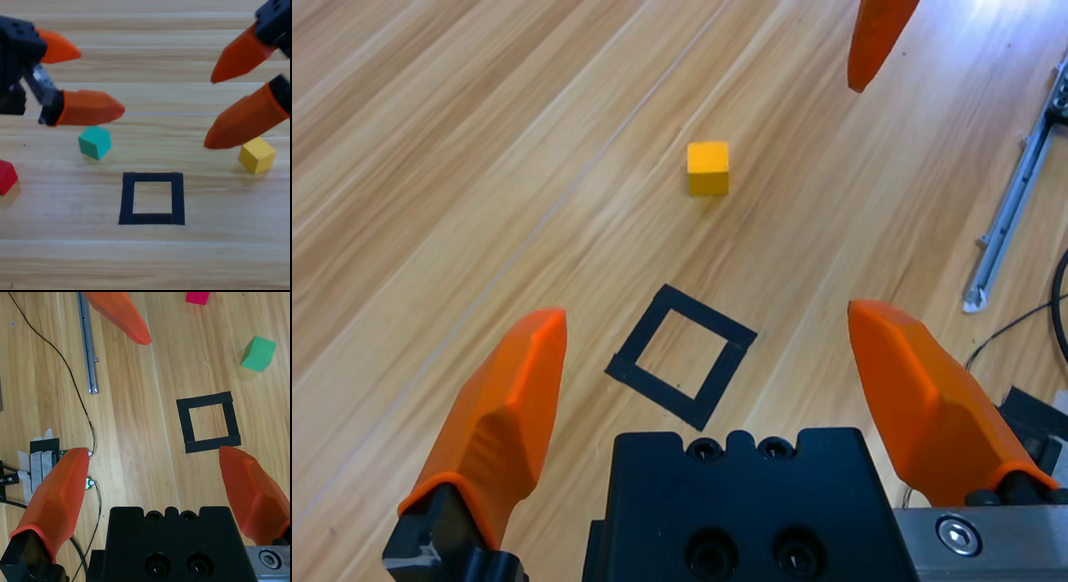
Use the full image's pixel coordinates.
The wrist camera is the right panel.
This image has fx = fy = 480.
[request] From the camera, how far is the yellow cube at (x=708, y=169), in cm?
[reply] 46.9
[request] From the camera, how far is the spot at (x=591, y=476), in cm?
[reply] 39.7
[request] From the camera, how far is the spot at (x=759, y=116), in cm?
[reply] 54.0
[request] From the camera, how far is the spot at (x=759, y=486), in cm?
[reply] 7.2
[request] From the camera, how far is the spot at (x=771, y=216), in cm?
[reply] 48.4
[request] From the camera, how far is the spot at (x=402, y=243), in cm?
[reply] 51.6
